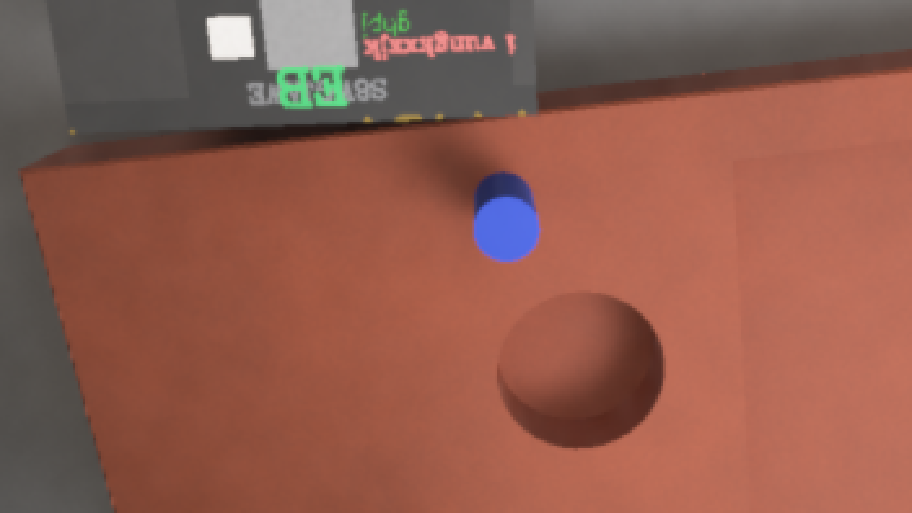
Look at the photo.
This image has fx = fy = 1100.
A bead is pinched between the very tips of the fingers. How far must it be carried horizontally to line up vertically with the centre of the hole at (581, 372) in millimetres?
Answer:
about 58 mm
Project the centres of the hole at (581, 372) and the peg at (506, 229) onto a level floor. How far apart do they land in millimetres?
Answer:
about 27 mm
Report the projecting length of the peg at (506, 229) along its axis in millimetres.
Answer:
about 16 mm
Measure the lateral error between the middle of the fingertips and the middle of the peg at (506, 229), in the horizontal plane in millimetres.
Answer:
about 80 mm
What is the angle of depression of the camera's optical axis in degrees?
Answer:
about 75 degrees
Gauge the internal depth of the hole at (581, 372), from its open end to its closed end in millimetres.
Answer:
about 11 mm
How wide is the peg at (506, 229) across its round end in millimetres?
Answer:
about 8 mm
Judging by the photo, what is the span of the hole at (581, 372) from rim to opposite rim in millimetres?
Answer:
about 24 mm
